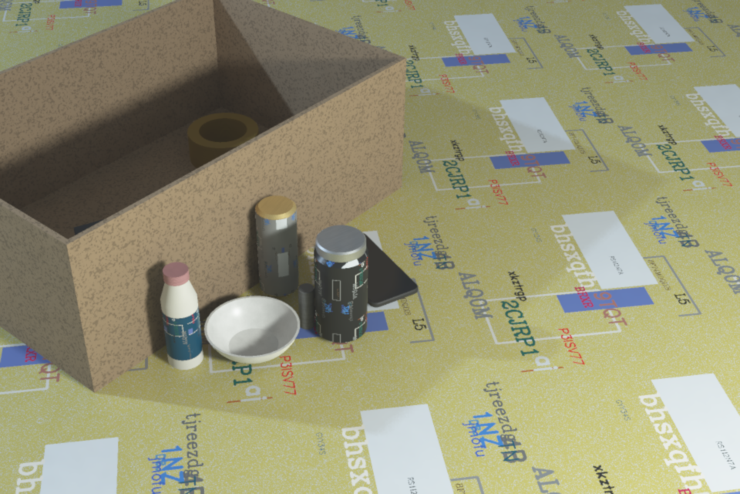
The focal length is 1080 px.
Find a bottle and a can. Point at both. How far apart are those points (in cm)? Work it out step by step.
Bottle: at (180, 318), depth ≈ 128.4 cm
Can: at (277, 245), depth ≈ 139.5 cm
Difference in the image plane ≈ 13.7 cm
Depth difference = 139.5 - 128.4 = 11.1 cm
Total distance = sqrt(difference in the image plane^2 + depth difference^2) = sqrt(13.7^2 + 11.1^2) = 17.6 cm
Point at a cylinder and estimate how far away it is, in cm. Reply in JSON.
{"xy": [306, 306], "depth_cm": 137.3}
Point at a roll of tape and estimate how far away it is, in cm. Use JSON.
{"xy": [218, 133], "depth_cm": 175.2}
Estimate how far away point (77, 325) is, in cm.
124.2
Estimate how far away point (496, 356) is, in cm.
136.0
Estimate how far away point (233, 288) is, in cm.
143.5
